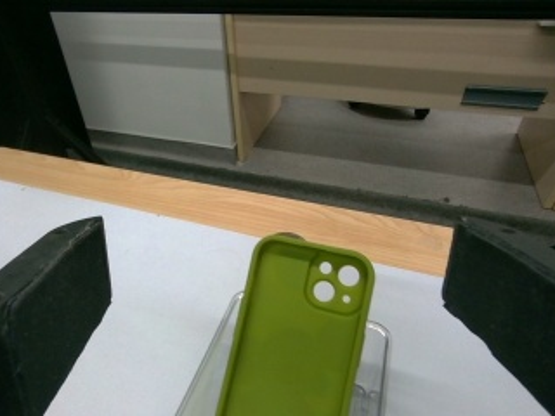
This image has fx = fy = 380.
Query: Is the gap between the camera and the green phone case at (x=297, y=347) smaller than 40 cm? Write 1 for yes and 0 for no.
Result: 1
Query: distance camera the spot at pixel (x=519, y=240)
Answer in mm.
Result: 82 mm.
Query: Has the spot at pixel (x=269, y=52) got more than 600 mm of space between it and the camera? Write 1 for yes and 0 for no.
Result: 1
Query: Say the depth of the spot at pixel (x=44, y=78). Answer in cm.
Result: 135.5 cm.
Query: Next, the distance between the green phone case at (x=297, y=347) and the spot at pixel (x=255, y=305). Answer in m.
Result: 0.036 m.
